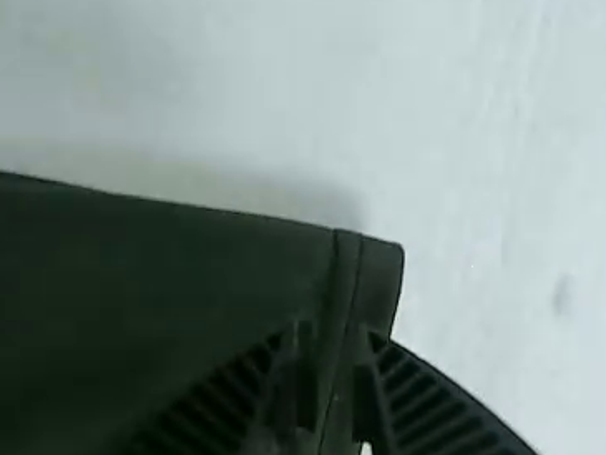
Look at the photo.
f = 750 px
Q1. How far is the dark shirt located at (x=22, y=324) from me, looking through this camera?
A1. 7.4 inches

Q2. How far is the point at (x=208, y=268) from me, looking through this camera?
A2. 7.4 inches

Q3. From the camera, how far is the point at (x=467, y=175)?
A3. 8.1 inches

